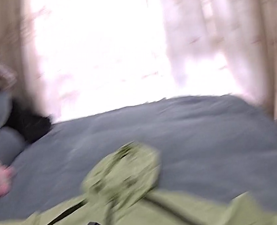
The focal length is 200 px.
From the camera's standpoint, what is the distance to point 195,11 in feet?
3.90

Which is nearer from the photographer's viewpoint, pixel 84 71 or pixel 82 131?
pixel 82 131

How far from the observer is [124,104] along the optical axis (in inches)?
59.04

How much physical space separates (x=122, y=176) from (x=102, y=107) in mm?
963

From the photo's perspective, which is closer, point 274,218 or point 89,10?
point 274,218

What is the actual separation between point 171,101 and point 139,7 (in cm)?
69.1

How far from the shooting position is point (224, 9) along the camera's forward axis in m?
1.14

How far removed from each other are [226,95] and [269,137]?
0.60 metres

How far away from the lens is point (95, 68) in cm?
144.8

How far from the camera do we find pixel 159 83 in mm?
1398

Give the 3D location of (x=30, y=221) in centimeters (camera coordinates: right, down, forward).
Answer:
(-37.4, 30.8, 52.2)

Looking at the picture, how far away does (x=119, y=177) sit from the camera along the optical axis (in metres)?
0.60

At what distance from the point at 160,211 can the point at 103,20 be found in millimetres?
1294

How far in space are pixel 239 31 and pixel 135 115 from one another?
0.84 metres

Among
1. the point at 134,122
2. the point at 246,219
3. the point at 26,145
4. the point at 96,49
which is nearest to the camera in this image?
the point at 246,219

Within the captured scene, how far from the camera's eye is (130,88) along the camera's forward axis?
57.36 inches

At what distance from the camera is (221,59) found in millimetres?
1275

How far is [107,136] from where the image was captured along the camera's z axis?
0.98 meters

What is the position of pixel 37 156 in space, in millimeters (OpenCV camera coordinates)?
(-560, 197, 1000)

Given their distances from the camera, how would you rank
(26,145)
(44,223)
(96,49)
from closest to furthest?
(44,223), (26,145), (96,49)

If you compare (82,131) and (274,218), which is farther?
(82,131)

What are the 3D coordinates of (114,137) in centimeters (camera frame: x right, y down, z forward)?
(-11.5, 11.4, 95.4)

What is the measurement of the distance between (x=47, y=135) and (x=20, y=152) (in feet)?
0.72
